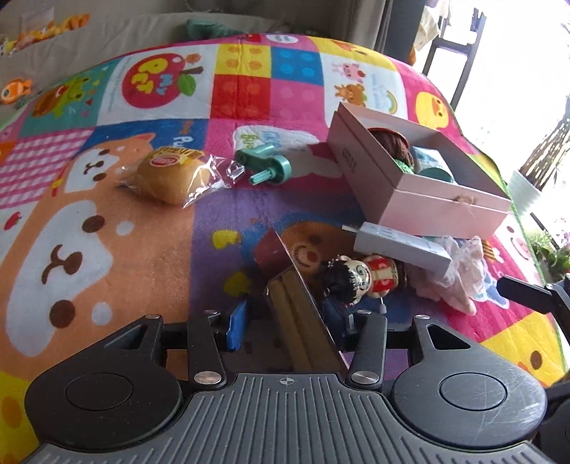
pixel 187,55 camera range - 38 centimetres.
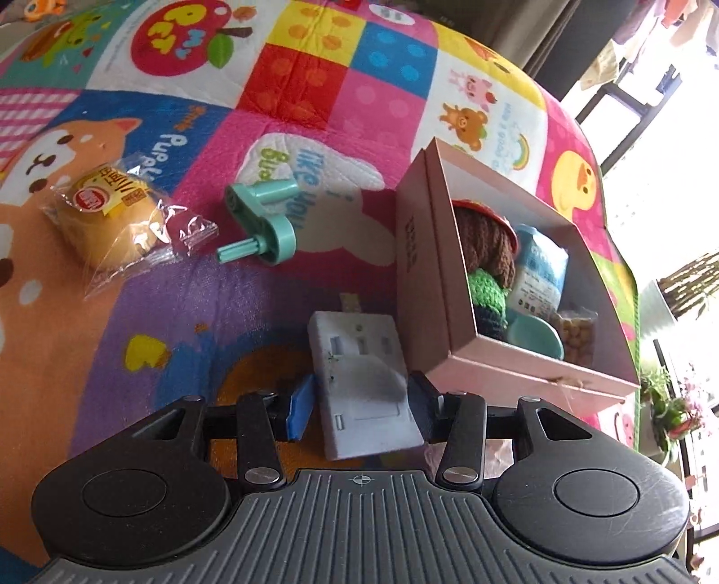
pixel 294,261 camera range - 21 centimetres.
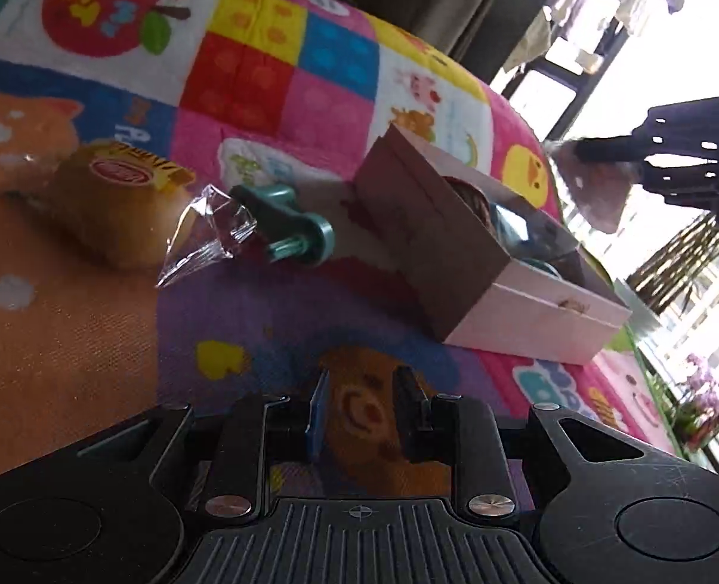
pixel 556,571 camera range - 5 centimetres.
